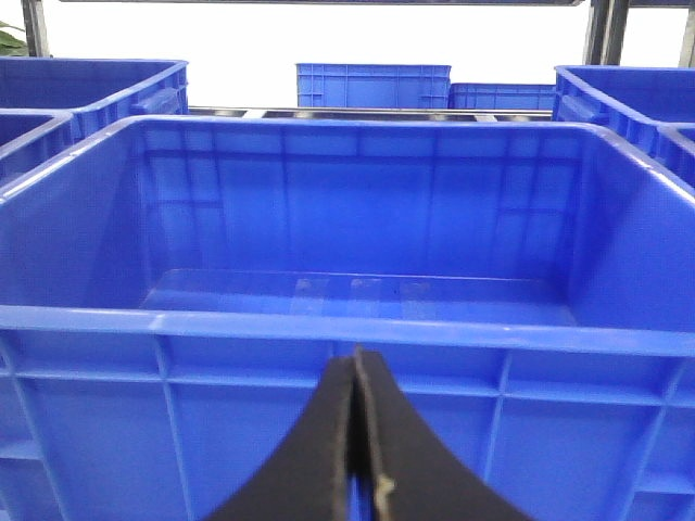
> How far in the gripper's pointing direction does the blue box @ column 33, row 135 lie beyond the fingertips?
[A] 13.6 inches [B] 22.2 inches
[A] 13.6 inches
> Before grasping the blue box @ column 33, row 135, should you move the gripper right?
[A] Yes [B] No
[B] No
